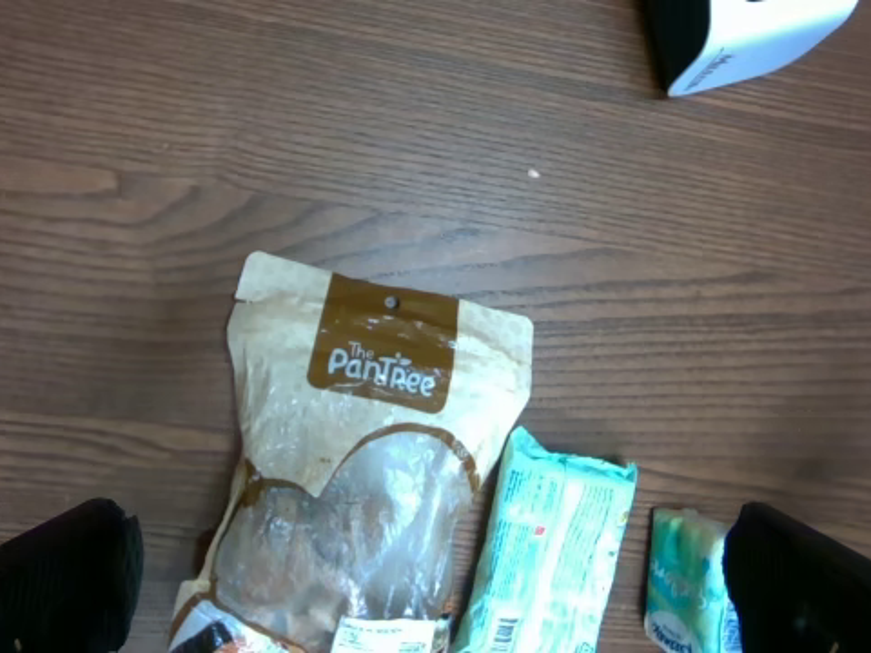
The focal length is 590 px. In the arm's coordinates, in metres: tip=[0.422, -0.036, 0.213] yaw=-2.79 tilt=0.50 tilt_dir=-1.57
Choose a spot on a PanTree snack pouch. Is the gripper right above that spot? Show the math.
PanTree snack pouch: at (385, 370)
Spot straight below the gripper: (338, 402)
Offset right in the image ≈ 0.023 m
Offset up in the image ≈ 0.015 m
Image right, in the arm's axes = (cos(yaw), sin(yaw)) = (cos(-2.79), sin(-2.79)) = (-0.939, -0.344)
Image up, in the arm's axes = (-sin(yaw), cos(yaw)) = (0.344, -0.939)
Move = offset right × image right + offset up × image up = 0.023 × (-0.939, -0.344) + 0.015 × (0.344, -0.939) = (-0.016, -0.022) m
Target = tip + move = (0.422, -0.036) + (-0.016, -0.022) = (0.406, -0.058) m
Distance to move = √((-0.016)² + (-0.022)²) = 0.027 m
Lined up (within 0.02 m)? 0.027 ≥ 0.02, so no
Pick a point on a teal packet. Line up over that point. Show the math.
Teal packet: at (563, 501)
Spot straight below the gripper: (338, 402)
Offset right in the image ≈ 0.116 m
Offset up in the image ≈ -0.053 m
Image right, in the arm's axes = (cos(yaw), sin(yaw)) = (cos(-2.79), sin(-2.79)) = (-0.939, -0.344)
Image up, in the arm's axes = (-sin(yaw), cos(yaw)) = (0.344, -0.939)
Move = offset right × image right + offset up × image up = 0.116 × (-0.939, -0.344) + (-0.053) × (0.344, -0.939) = (-0.127, 0.010) m
Target = tip + move = (0.422, -0.036) + (-0.127, 0.010) = (0.295, -0.026) m
Distance to move = √((-0.127)² + 0.010²) = 0.127 m
Lined up already (within 0.02 m)? 0.127 ≥ 0.02, so no
